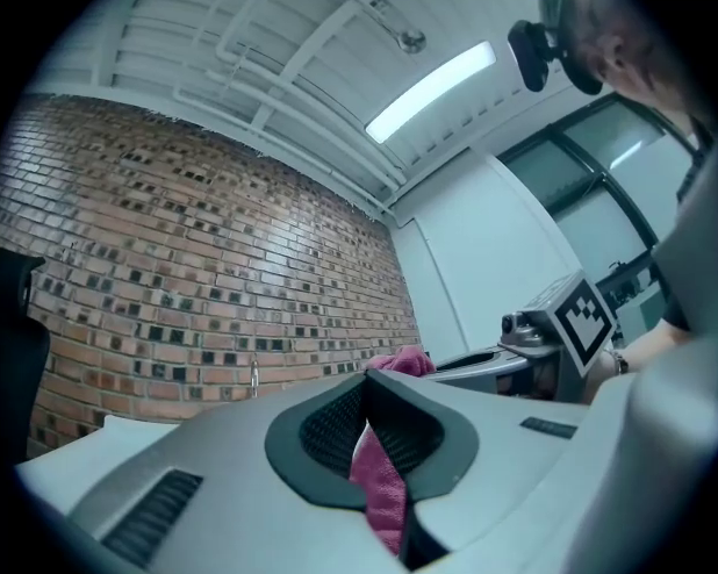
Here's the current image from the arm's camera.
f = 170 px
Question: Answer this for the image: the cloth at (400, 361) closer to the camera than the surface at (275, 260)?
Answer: Yes.

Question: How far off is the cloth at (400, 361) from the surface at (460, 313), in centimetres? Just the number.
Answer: 147.6

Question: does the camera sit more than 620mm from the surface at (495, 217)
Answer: Yes.

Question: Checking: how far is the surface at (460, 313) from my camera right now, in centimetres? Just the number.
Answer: 135.7

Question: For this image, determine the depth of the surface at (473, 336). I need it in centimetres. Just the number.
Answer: 123.9

